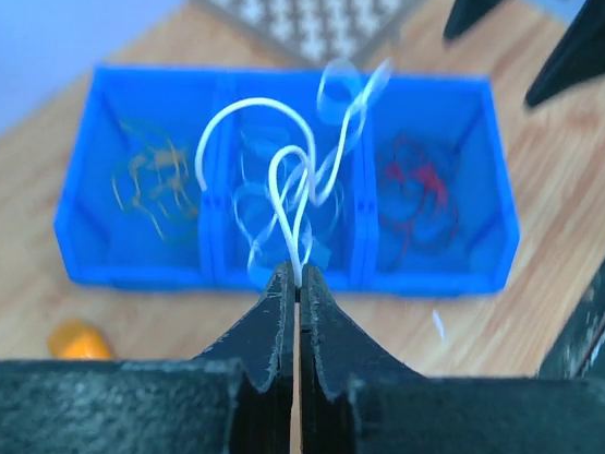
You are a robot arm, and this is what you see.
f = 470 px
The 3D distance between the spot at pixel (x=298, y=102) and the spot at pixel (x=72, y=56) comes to 33cm.
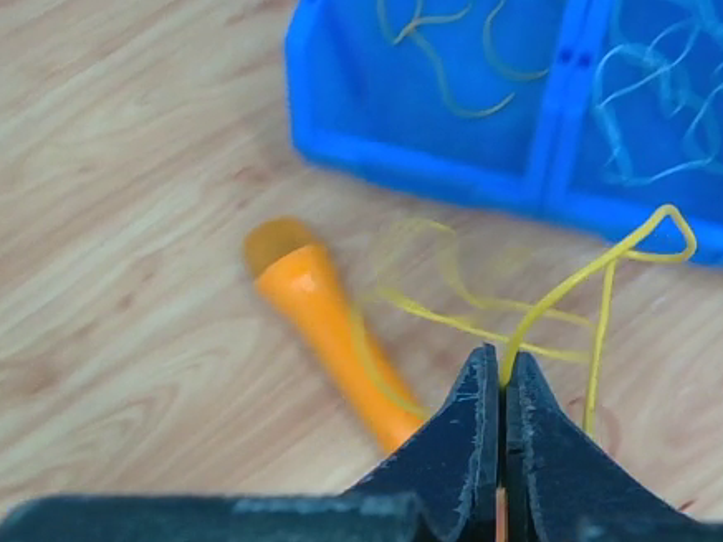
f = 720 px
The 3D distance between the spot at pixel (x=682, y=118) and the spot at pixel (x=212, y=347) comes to 34cm.
